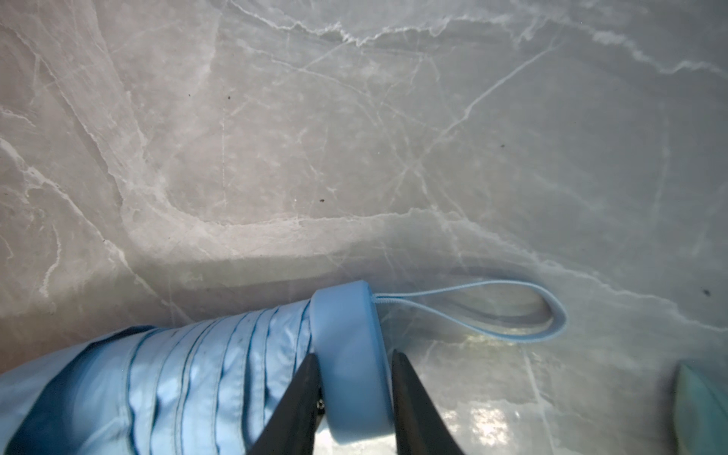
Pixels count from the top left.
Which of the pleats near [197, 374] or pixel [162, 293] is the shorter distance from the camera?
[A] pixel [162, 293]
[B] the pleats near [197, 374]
B
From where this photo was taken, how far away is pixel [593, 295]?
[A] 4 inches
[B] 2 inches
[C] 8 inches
A
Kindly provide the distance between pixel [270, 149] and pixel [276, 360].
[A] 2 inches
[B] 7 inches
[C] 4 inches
C
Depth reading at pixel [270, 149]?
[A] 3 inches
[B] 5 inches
B
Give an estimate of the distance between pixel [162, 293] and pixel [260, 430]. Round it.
4 inches
